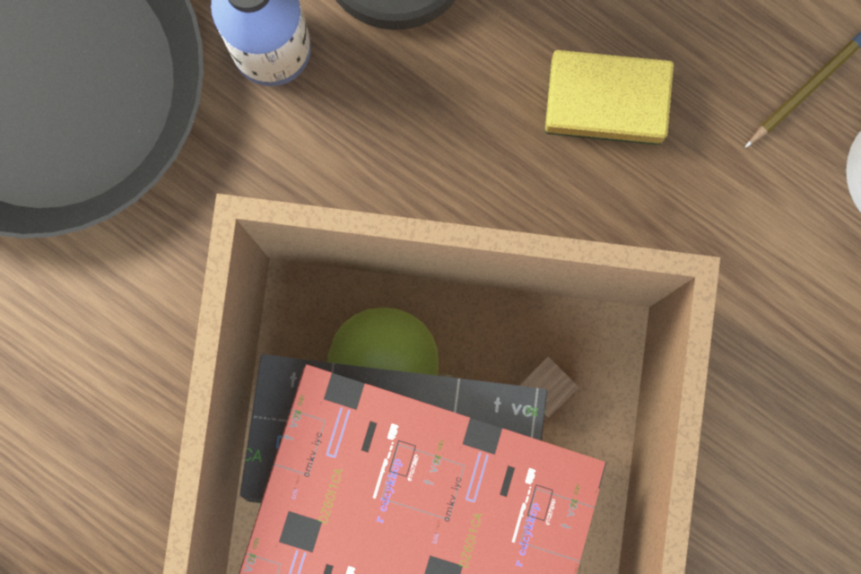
the sponge at pixel (609, 97) distance from viewpoint: 1.2 meters.
the pencil at pixel (807, 88) camera range: 1.2 meters.
the block at pixel (553, 383) to the sponge at pixel (609, 97) straight line: 0.2 meters.
est. distance the pencil at pixel (807, 88) to pixel (233, 526): 0.5 meters.
measured depth of the block at pixel (553, 383): 1.2 meters.
